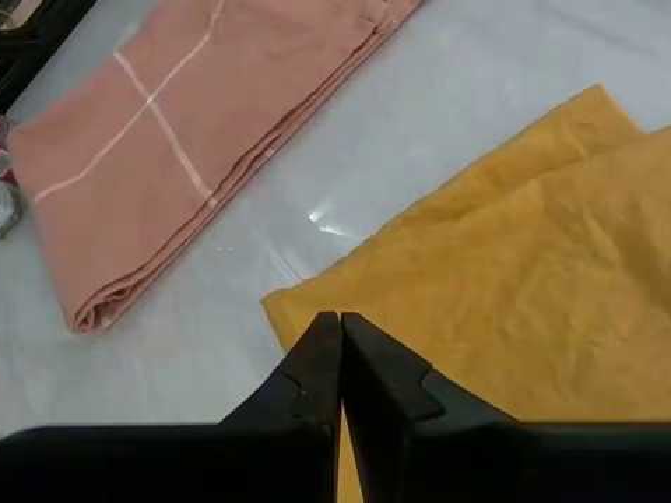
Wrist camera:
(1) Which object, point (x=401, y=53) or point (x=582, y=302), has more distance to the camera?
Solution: point (x=401, y=53)
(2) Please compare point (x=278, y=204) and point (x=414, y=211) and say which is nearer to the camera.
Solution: point (x=414, y=211)
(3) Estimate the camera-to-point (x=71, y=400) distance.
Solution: around 33.1 centimetres
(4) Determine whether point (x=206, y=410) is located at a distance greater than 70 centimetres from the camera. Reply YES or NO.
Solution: NO
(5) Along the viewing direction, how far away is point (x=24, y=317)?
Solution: around 38.6 centimetres
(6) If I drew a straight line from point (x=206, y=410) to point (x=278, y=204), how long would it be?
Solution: around 14.1 centimetres
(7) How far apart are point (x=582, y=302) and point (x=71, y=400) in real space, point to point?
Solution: around 34.7 centimetres
